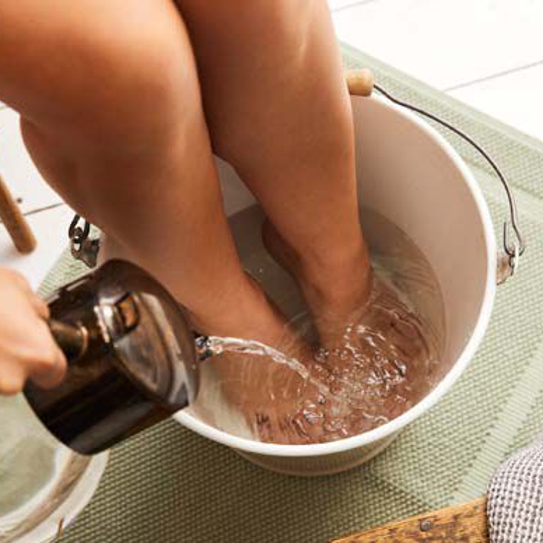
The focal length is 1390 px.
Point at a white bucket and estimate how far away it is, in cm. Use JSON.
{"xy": [437, 231], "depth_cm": 109.1}
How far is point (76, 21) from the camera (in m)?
0.81
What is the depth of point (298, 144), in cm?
95.2
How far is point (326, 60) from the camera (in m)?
0.93
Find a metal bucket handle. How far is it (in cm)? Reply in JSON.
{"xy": [363, 90], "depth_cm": 102.8}
